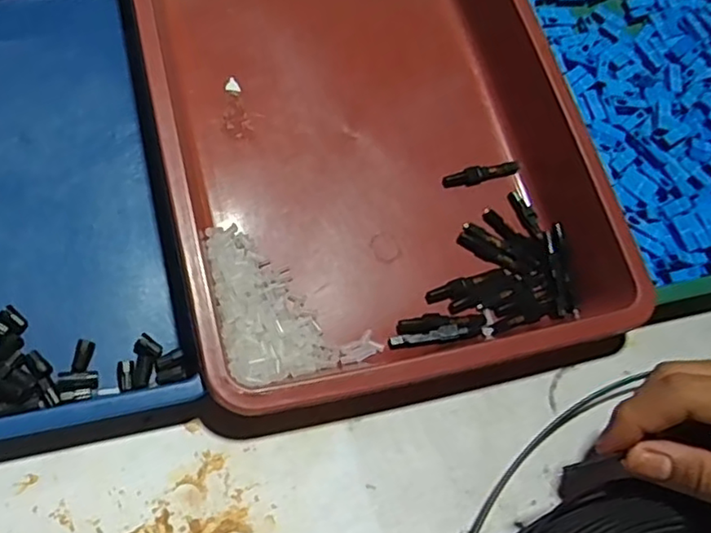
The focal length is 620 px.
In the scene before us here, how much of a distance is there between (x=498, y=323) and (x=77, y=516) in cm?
26.5

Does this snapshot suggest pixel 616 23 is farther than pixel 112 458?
Yes

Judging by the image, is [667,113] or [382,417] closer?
[382,417]

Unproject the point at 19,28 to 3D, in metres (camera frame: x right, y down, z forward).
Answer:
(-0.233, -0.164, 0.394)

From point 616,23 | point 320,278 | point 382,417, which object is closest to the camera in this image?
point 382,417

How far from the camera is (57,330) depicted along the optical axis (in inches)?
13.34

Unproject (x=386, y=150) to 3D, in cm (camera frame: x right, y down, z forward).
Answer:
(1.9, -8.1, 43.8)

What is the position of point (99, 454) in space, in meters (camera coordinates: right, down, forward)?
(-0.136, 0.099, 0.316)

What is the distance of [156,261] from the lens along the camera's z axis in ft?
1.210

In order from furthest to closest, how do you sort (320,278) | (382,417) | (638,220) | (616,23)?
1. (616,23)
2. (638,220)
3. (320,278)
4. (382,417)

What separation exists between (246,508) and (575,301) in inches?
9.58

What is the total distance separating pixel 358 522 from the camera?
318 mm

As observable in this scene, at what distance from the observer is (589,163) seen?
41.5 centimetres

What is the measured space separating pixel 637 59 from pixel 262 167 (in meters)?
0.305

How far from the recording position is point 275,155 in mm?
413

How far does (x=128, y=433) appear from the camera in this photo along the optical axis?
0.325m

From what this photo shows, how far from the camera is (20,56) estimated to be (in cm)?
38.8

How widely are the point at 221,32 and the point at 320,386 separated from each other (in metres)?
0.266

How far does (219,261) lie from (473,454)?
17.6 centimetres

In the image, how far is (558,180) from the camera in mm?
430

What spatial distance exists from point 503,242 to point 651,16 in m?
0.246

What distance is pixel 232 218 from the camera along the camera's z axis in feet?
1.263

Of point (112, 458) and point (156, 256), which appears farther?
point (156, 256)
